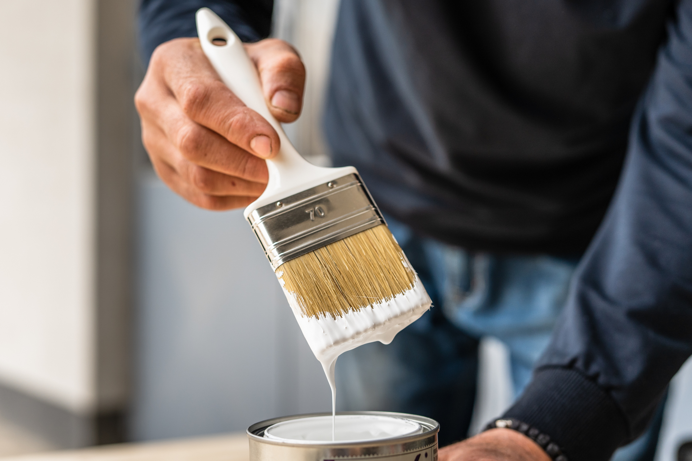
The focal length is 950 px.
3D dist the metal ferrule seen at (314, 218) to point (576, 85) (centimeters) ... 29.5
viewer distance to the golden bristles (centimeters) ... 54.7
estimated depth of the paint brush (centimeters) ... 54.6
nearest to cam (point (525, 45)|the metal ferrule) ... metal ferrule
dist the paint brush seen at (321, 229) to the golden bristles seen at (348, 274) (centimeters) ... 3.0
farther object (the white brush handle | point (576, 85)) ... point (576, 85)
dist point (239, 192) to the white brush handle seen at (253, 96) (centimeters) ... 7.5
